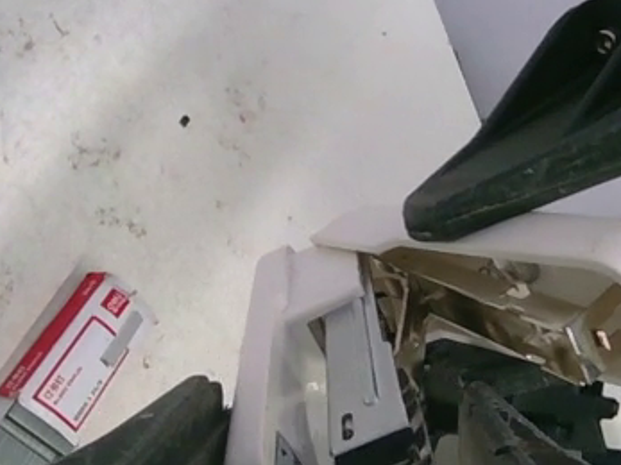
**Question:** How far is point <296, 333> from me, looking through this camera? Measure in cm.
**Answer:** 16.0 cm

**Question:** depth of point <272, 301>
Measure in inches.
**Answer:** 6.6 in

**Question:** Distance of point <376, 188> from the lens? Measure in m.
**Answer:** 0.554 m

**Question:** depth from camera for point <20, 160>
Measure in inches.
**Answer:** 13.2 in

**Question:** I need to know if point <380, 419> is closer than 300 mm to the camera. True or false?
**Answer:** true

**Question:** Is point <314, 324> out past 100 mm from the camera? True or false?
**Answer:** true

